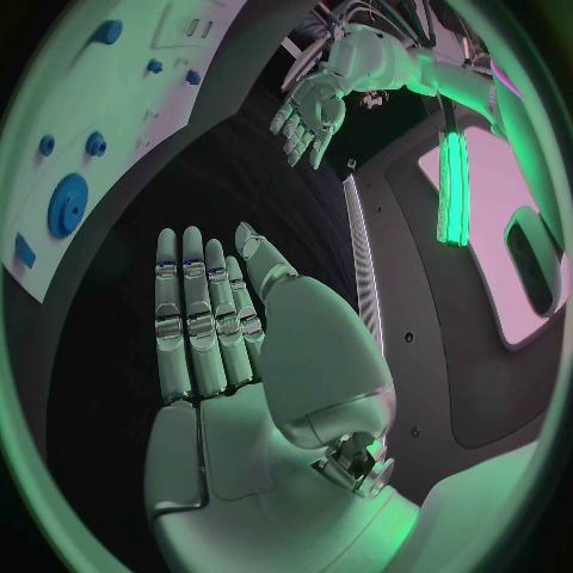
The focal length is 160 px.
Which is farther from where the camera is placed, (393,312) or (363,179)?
(363,179)

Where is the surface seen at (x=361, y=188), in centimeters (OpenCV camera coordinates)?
(128.1, -127.5, 224.7)

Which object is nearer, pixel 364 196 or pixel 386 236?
pixel 386 236

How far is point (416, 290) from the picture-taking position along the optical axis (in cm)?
111.4

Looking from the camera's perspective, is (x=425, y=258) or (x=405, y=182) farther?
(x=405, y=182)

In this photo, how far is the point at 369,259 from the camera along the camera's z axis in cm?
162.9

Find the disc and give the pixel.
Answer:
(67, 203)

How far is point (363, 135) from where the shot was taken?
210.4 centimetres

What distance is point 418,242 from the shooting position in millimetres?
1230

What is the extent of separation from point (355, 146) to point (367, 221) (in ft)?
4.316

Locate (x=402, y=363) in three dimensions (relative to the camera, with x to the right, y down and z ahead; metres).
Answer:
(0.939, 0.483, 0.989)

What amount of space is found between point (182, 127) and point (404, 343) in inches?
62.37

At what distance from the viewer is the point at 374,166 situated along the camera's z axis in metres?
2.181

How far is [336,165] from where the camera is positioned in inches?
95.85

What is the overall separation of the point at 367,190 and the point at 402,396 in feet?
7.378

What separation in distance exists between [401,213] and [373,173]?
3.403 ft

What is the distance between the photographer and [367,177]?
222.8cm

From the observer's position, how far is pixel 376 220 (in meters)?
1.765
